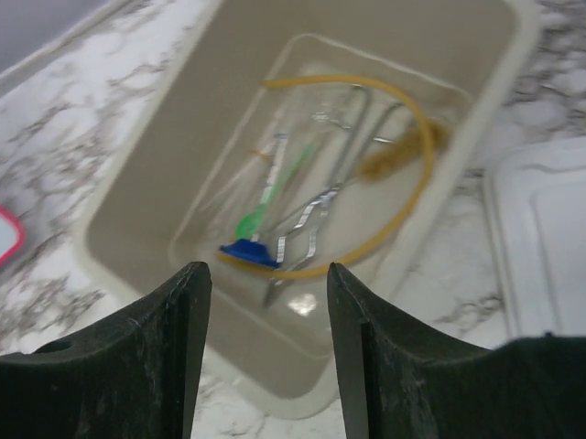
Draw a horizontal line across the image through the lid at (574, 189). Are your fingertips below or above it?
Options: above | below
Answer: below
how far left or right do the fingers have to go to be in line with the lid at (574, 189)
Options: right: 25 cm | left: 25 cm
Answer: right: 25 cm
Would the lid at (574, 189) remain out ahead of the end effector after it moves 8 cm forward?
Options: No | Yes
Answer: Yes
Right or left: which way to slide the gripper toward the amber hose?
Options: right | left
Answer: right
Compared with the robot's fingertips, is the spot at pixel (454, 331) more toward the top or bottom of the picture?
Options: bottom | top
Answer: bottom
